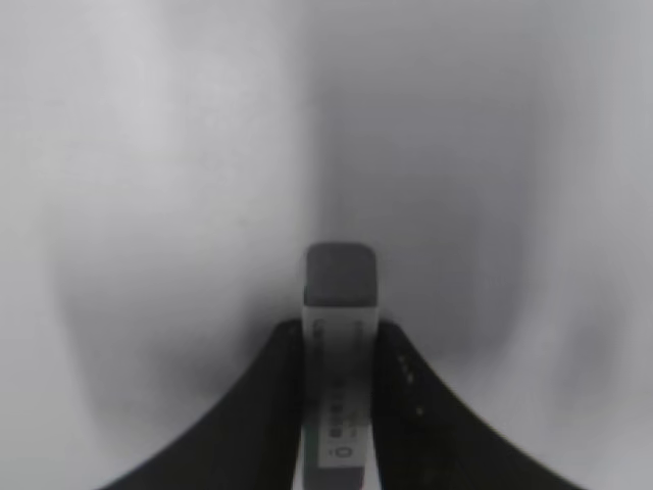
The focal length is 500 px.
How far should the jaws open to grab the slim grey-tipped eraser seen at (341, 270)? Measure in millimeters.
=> 15 mm
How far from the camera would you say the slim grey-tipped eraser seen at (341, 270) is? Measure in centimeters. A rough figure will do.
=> 11 cm
